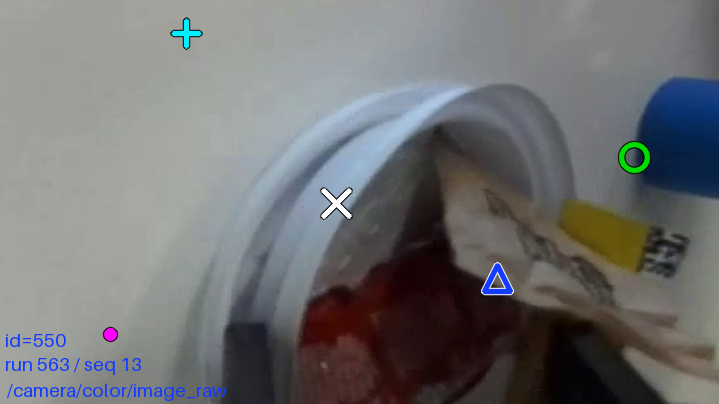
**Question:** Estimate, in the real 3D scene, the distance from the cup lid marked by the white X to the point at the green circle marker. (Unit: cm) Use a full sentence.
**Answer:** The vector from the cup lid marked by the white X to the point at the green circle marker has a length of 12.2 cm.

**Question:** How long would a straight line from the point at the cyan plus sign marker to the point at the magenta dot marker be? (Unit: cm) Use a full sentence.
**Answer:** The estimated distance from the point at the magenta dot marker to the point at the cyan plus sign marker is 5.7 cm.

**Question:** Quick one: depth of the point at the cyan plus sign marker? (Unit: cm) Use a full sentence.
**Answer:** The point at the cyan plus sign marker has a depth from the camera of 17.4 cm.

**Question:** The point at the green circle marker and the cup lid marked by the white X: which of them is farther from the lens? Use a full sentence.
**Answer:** When the point at the green circle marker and the cup lid marked by the white X are compared by camera distance, the farther is the point at the green circle marker.

